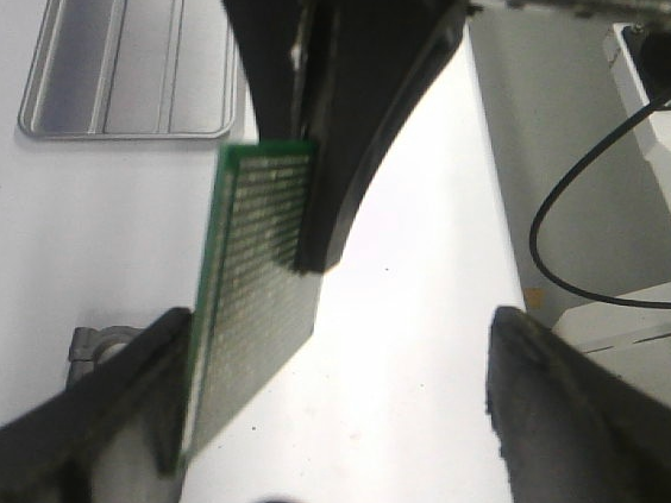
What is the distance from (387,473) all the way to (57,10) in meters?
0.399

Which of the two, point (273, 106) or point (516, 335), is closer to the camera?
point (516, 335)

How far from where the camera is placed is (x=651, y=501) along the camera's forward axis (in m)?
0.069

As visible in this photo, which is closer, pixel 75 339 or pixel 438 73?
pixel 438 73

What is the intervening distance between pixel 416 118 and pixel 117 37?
230 mm

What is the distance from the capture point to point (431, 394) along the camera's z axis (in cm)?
33.6

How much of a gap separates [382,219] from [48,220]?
0.211m

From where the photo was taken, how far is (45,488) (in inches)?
2.67

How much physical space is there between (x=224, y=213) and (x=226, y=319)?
2.3 centimetres

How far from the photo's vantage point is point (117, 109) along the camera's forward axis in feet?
1.319

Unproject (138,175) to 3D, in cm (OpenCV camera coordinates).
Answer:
(-13.0, -5.0, 38.6)

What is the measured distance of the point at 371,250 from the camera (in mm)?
369

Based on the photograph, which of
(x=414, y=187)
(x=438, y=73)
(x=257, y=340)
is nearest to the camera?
(x=257, y=340)

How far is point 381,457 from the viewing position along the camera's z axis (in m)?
0.323

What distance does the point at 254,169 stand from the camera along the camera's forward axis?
9.6 cm

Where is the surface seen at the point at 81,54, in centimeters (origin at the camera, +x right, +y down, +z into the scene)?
(-18.5, -14.4, 42.1)

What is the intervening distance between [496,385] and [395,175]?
0.943ft

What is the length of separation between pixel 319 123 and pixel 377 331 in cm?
23.9

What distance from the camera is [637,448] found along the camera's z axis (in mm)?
71

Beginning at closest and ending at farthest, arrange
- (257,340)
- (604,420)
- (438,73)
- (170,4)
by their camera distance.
1. (604,420)
2. (257,340)
3. (438,73)
4. (170,4)

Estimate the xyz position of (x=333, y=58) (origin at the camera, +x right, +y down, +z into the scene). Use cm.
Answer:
(0.0, -3.9, 11.7)

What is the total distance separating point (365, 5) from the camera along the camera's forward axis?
0.362 ft

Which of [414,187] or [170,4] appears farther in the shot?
[170,4]
